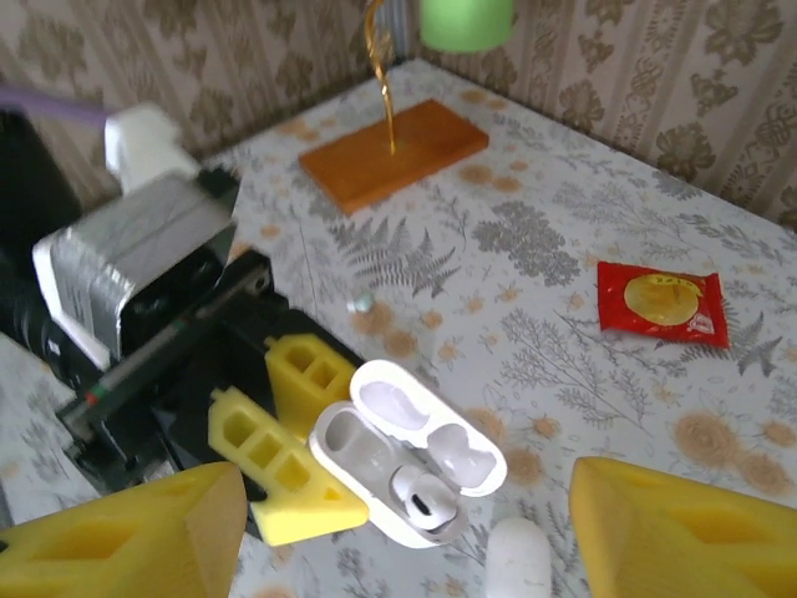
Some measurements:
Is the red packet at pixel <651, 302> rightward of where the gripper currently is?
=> yep
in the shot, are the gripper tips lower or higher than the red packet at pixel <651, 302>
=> lower
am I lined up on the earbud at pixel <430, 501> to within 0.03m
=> nope
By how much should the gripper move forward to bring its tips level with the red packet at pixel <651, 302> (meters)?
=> about 0.317m
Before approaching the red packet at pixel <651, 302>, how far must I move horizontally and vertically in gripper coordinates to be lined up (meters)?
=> right: 0.223m / down: 0.113m
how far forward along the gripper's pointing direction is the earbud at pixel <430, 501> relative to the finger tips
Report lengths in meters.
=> about 0.041m
